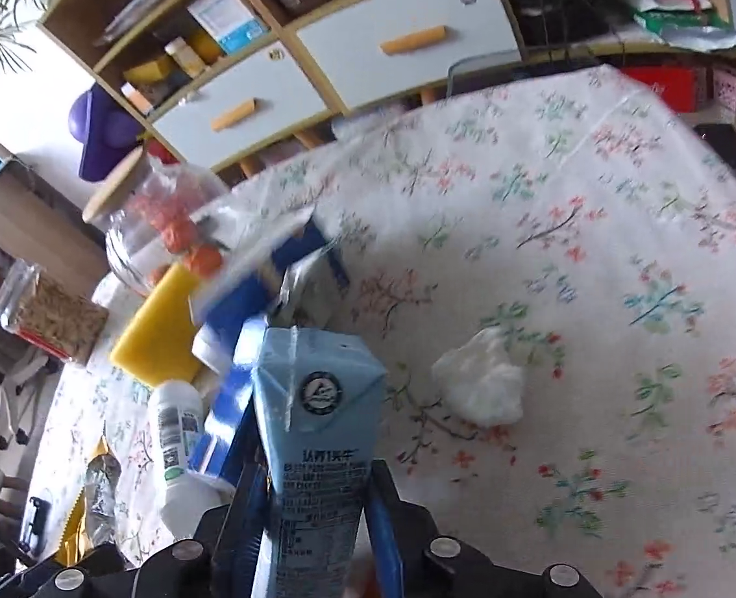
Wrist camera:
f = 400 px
Measured from the camera, the point at x=288, y=247 is 22.3 centimeters away.
The distance between the lens and the point at x=433, y=393 is 19.5 centimeters.
In the real scene, the point at x=437, y=589 and the point at x=433, y=393 are separated by 13.4 centimeters, point to point.
The distance from the point at x=106, y=375 to the point at x=104, y=286 is 21.9 centimeters.
